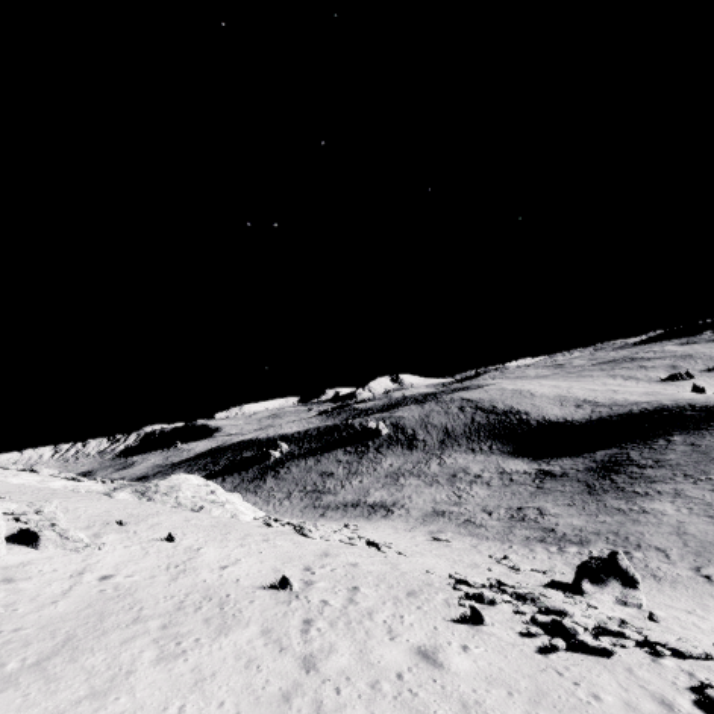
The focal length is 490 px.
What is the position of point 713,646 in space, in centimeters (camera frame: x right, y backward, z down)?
(1282, -1671, 1044)

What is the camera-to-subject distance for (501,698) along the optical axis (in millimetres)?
11027

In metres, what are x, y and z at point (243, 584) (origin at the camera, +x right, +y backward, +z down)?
(-3.99, -17.85, 8.24)

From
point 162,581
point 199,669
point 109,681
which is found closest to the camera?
point 109,681

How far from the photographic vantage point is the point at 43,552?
63.2ft

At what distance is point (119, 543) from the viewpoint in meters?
21.7

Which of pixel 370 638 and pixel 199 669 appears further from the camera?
pixel 370 638

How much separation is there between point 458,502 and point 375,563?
38571mm

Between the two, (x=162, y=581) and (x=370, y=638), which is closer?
(x=370, y=638)

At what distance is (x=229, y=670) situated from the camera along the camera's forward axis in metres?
11.9

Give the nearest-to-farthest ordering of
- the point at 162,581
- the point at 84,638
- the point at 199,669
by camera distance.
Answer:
the point at 199,669 < the point at 84,638 < the point at 162,581

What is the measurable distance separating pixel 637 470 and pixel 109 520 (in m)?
52.6

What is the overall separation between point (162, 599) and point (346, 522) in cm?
4355

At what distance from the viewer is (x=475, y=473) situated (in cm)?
7295

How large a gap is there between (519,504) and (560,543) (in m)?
17.8

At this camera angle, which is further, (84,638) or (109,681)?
(84,638)

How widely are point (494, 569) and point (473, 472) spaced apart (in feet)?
155

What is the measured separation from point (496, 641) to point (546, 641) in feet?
5.42

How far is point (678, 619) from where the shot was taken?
67.1 ft

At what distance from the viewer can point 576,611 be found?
56.9 ft

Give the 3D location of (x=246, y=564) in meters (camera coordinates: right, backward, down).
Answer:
(-4.45, -20.47, 8.64)

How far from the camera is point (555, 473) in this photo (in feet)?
209

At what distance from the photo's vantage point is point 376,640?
13.8 m
